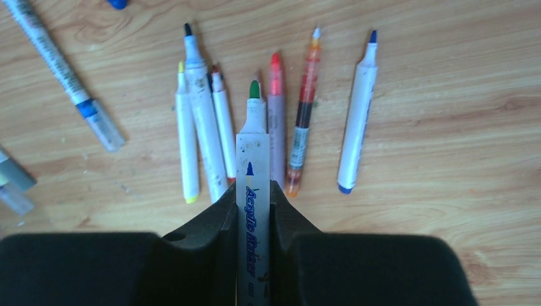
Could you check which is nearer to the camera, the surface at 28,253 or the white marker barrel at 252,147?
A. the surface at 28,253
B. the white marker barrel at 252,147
A.

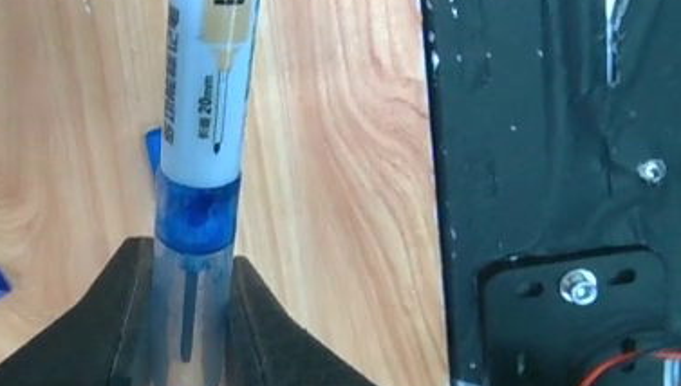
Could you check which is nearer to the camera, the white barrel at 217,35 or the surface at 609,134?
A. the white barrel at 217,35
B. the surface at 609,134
A.

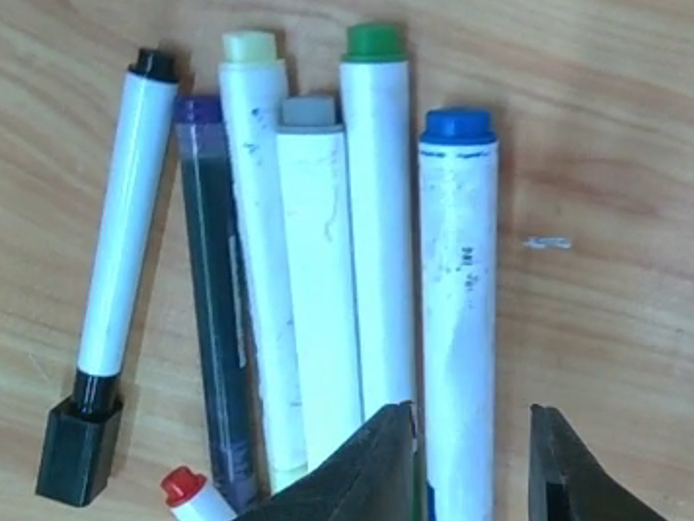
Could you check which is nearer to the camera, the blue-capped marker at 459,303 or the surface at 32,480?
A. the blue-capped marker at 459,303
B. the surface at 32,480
A.

